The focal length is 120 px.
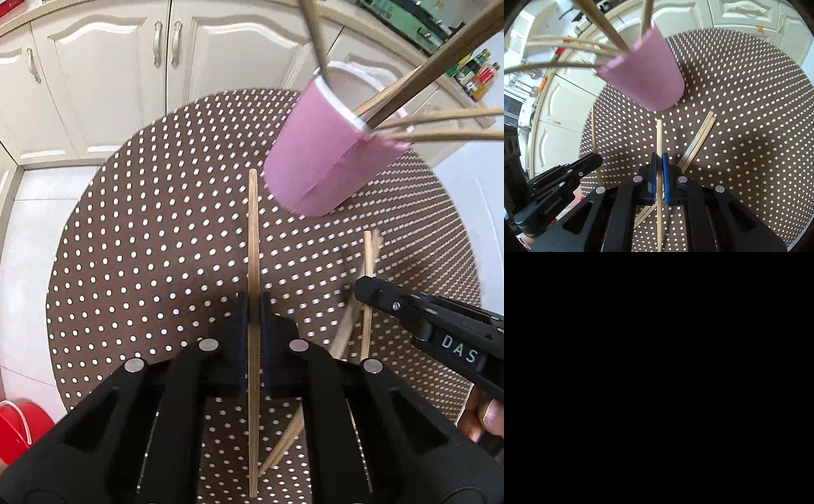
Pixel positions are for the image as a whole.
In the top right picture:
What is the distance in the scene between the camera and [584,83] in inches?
34.25

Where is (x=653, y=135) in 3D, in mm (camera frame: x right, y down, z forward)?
(-7, 14, 165)

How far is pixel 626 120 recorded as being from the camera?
194mm

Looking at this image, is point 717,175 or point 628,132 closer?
point 717,175

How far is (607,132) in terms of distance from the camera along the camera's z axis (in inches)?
8.26

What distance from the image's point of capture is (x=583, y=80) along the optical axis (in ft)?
2.686

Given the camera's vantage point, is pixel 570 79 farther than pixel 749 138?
Yes

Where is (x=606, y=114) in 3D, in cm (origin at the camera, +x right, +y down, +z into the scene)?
(-10.3, -2.3, 22.1)

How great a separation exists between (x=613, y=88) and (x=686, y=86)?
6.05 inches

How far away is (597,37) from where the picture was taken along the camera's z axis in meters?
0.446

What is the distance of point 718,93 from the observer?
14.0 cm

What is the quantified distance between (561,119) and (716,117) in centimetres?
107.1

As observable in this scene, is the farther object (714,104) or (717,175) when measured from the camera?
(714,104)

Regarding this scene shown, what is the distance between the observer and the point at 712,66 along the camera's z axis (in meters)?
0.153

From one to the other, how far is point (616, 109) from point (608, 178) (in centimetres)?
12.5

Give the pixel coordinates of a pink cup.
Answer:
(643, 77)

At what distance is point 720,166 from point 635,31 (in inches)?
7.19

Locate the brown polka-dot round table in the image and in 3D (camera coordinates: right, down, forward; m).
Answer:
(756,116), at (0.122, -0.012, 0.112)

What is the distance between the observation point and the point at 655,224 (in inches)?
5.06
